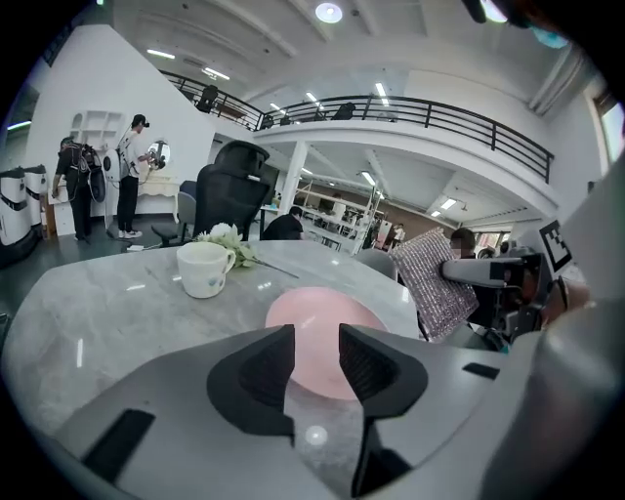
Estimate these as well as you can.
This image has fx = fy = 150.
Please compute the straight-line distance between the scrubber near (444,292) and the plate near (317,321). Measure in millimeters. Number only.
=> 238
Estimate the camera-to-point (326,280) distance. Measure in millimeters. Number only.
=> 486
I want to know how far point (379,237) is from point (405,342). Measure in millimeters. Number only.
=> 5759
